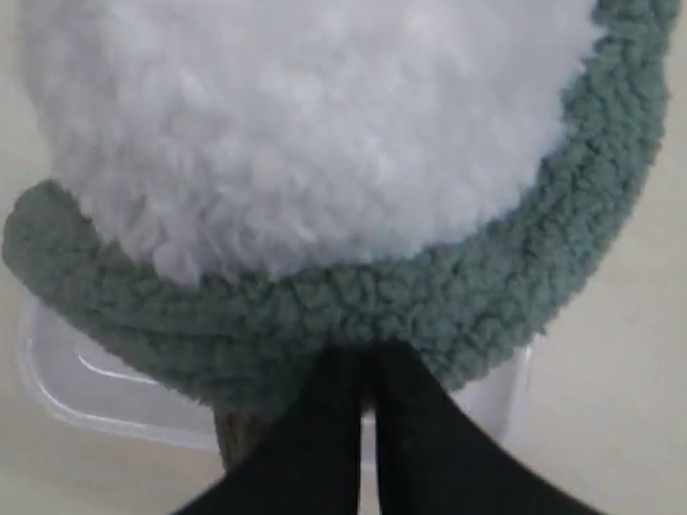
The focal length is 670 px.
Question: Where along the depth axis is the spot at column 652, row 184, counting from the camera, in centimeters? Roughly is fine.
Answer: 29 cm

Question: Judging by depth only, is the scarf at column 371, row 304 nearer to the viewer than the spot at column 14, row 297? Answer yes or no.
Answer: Yes

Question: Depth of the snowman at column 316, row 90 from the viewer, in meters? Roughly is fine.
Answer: 0.10 m

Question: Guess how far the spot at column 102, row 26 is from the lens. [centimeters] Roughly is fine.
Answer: 9 cm

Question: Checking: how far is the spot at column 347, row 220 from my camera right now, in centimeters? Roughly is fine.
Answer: 10 cm

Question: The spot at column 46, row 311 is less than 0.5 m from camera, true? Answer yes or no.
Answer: Yes

